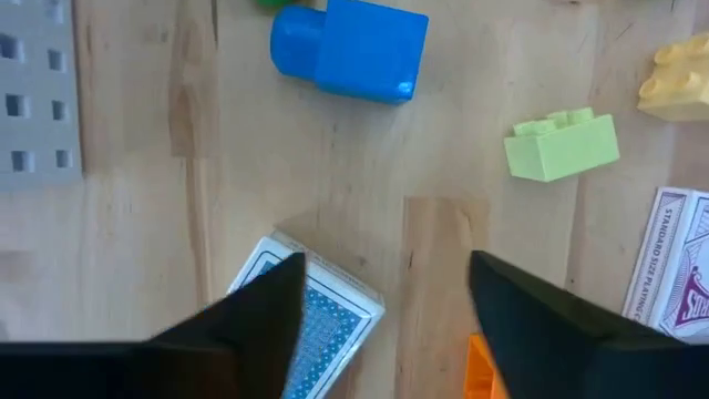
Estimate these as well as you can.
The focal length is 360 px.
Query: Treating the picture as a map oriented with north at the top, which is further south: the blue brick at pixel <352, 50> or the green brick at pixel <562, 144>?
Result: the green brick
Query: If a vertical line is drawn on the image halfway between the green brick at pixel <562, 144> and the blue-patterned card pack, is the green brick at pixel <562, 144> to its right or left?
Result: right
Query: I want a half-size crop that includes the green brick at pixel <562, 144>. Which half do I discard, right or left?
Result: left
